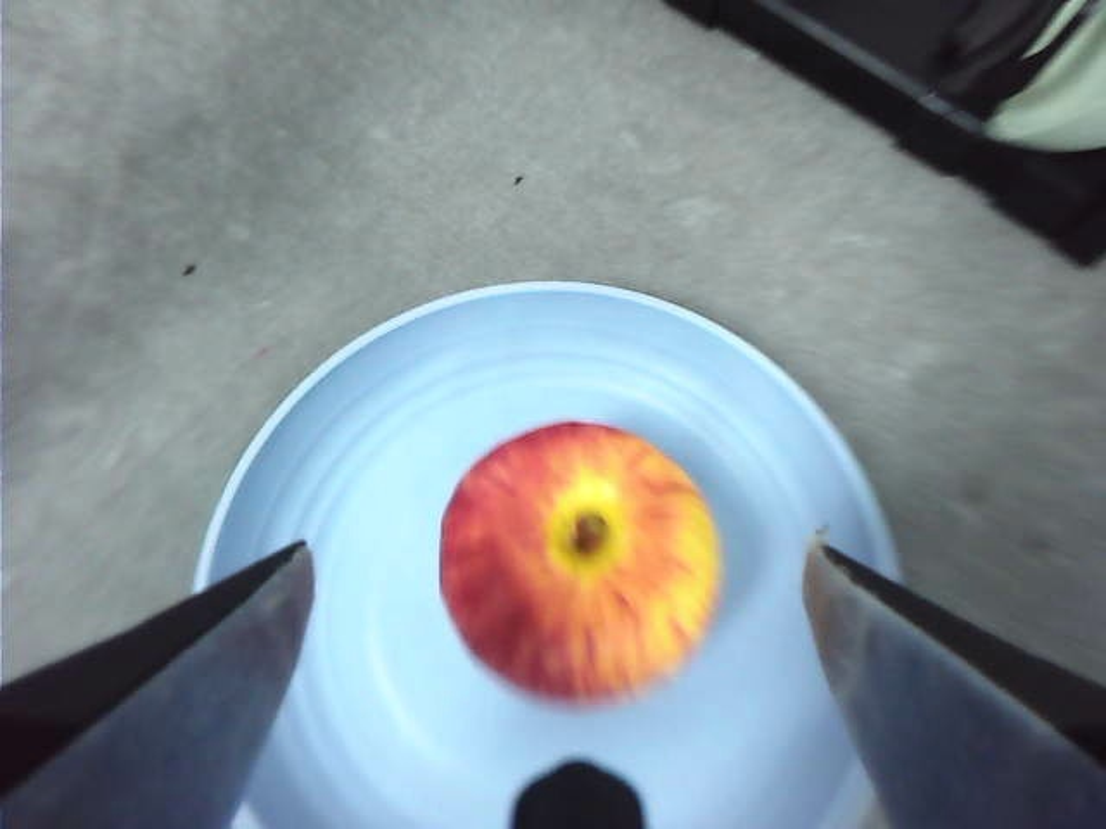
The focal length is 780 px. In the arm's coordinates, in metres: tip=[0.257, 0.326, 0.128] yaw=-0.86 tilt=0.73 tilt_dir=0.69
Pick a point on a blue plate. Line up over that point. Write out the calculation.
Blue plate: at (398, 734)
Spot straight below the gripper: (560, 598)
Gap right in the picture ≈ -0.047 m
Gap up in the picture ≈ -0.031 m
Picture right, in the arm's axes = (cos(yaw), sin(yaw)) = (cos(-0.86), sin(-0.86)) = (0.652, -0.758)
Picture up, in the arm's axes = (-sin(yaw), cos(yaw)) = (0.758, 0.652)
Move = gap right * picture right + gap up * picture up = -0.047 * (0.652, -0.758) + (-0.031) * (0.758, 0.652) = (-0.054, 0.015) m
Target = tip + move = (0.257, 0.326) + (-0.054, 0.015) = (0.203, 0.341) m
Length of the move = sqrt((-0.054)^2 + 0.015^2) = 0.056 m
Already lined up (within 0.02 m)? 0.056 >= 0.02, so no
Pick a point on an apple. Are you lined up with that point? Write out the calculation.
Apple: at (581, 562)
Spot straight below the gripper: (560, 598)
Gap right in the picture ≈ 0.005 m
Gap up in the picture ≈ 0.009 m
Picture right, in the arm's axes = (cos(yaw), sin(yaw)) = (cos(-0.86), sin(-0.86)) = (0.652, -0.758)
Picture up, in the arm's axes = (-sin(yaw), cos(yaw)) = (0.758, 0.652)
Move = gap right * picture right + gap up * picture up = 0.005 * (0.652, -0.758) + 0.009 * (0.758, 0.652) = (0.010, 0.002) m
Target = tip + move = (0.257, 0.326) + (0.010, 0.002) = (0.267, 0.328) m
Length of the move = sqrt(0.010^2 + 0.002^2) = 0.010 m
Lined up (within 0.02 m)? 0.010 < 0.02, so yes
